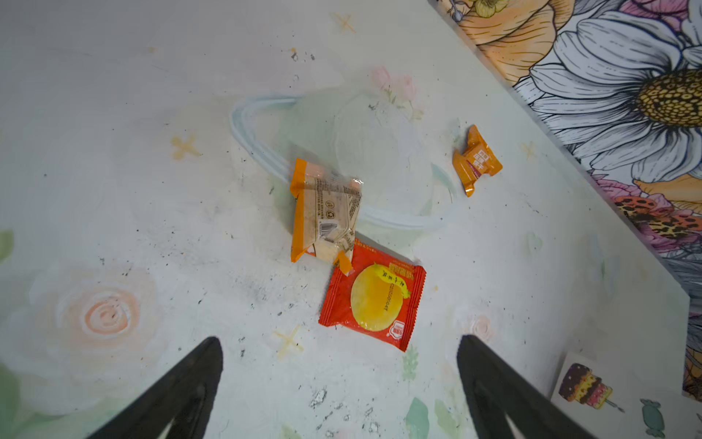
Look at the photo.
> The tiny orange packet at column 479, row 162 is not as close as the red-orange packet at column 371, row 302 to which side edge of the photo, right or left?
left
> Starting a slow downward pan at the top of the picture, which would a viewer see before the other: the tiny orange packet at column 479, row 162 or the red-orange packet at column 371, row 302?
the tiny orange packet
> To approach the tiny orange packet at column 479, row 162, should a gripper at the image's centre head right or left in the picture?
right
